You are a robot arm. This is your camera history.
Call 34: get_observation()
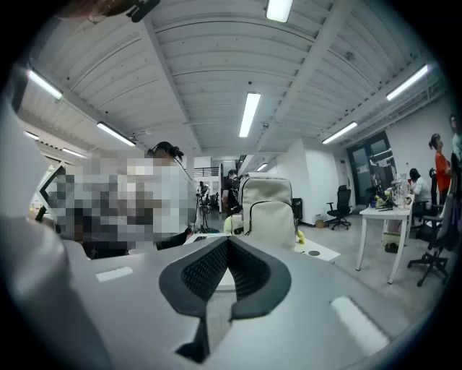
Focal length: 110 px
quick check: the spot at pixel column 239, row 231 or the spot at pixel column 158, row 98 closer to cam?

The spot at pixel column 239, row 231 is nearer.

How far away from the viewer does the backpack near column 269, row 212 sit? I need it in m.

It's roughly 0.51 meters from the lens.

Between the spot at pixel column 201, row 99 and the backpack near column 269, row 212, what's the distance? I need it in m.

approx 2.28 meters

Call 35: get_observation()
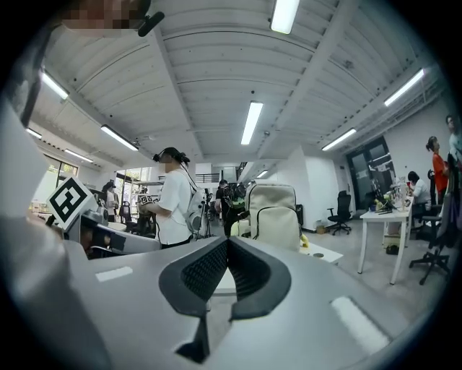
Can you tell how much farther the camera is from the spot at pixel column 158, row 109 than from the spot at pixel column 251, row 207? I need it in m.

The gap is 1.14 meters.

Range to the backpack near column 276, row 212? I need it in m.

Maybe 0.54 meters.

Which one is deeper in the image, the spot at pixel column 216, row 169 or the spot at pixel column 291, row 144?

The spot at pixel column 216, row 169 sits farther back.

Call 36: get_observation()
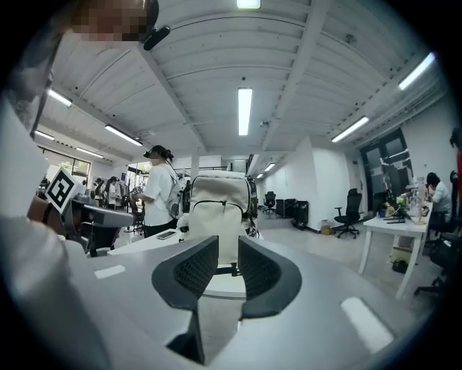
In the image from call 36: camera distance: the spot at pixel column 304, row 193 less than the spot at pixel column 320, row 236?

no

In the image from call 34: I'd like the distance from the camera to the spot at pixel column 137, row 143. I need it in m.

Depth: 2.70 meters.

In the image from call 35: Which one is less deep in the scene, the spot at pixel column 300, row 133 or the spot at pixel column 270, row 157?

the spot at pixel column 300, row 133

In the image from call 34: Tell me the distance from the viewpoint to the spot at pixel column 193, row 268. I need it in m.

About 0.06 meters from the camera.

